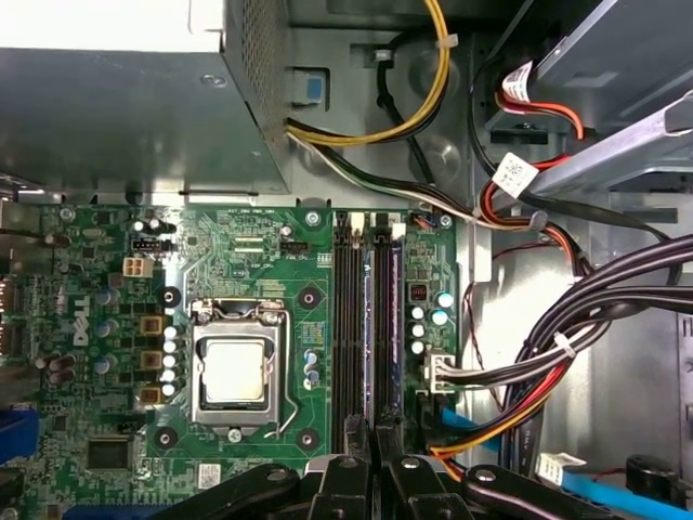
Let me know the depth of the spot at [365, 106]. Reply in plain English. About 25.0 centimetres from the camera.
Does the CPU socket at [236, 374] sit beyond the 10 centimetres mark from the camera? yes
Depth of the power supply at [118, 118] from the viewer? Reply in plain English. 13.3 centimetres or so.
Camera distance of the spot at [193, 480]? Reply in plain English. It's 22.6 centimetres away.
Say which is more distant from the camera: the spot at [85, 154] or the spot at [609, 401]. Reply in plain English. That would be the spot at [609, 401].
